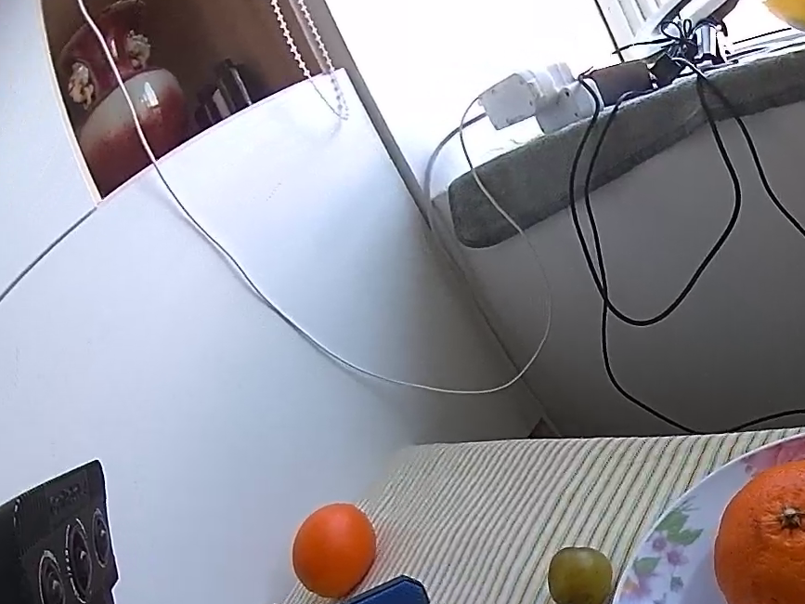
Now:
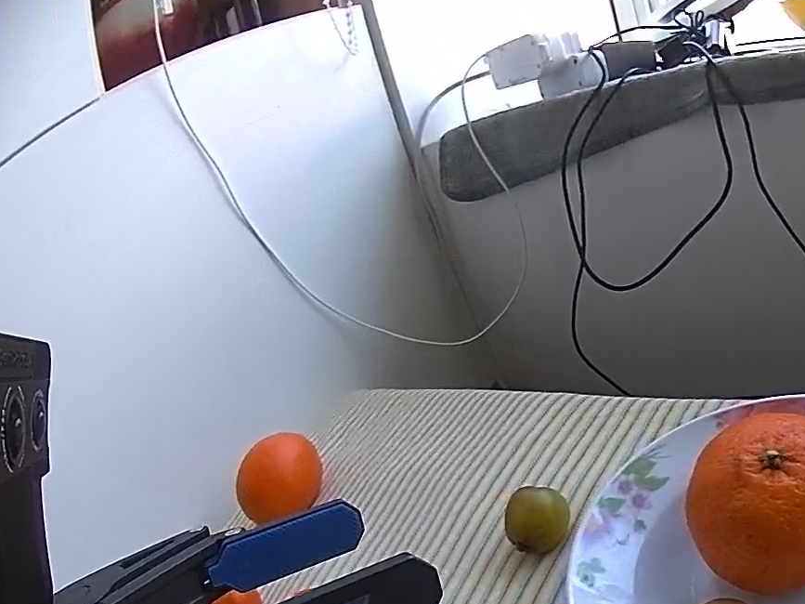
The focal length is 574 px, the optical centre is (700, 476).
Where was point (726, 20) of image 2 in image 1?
[717, 24]
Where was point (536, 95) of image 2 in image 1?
[536, 131]
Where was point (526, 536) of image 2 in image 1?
[571, 598]
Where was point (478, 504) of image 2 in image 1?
[525, 564]
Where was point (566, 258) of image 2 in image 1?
[589, 297]
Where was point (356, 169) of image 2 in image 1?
[368, 232]
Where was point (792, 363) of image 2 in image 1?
out of view
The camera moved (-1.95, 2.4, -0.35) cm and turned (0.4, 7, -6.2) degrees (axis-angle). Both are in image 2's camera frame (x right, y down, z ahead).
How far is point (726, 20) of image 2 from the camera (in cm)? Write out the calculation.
Same point in image 1: (717, 24)
Lens distortion: too large to triangulate
Estimated depth ~ 55.5 cm
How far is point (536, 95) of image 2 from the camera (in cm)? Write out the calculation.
Same point in image 1: (536, 131)
Lens distortion: too large to triangulate
Estimated depth ~ 49.5 cm
